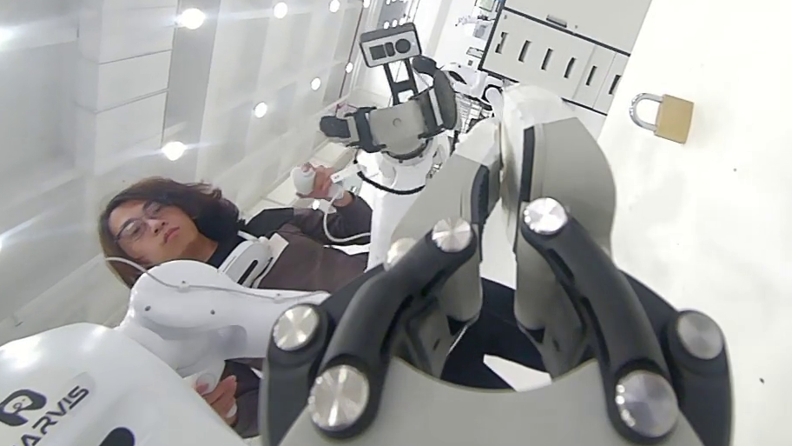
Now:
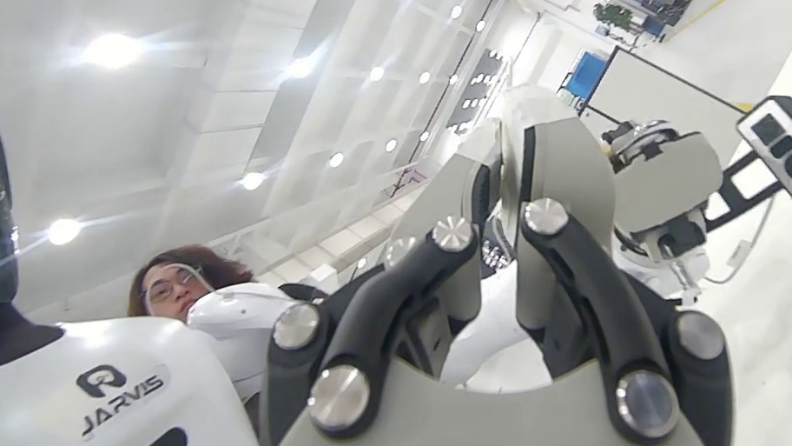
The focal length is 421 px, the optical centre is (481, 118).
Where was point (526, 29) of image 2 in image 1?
out of view
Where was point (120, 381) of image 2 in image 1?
[39, 402]
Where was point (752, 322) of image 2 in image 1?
[660, 190]
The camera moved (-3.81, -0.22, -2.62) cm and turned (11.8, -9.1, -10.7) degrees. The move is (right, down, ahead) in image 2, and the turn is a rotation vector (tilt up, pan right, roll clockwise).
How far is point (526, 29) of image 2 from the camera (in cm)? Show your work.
Match in image 1: out of view, so can't triangulate
Depth by eye ≈ 724.6 cm
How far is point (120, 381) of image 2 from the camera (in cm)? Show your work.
Match in image 1: (39, 402)
Lens distortion: too large to triangulate
Depth by eye ≈ 32.5 cm
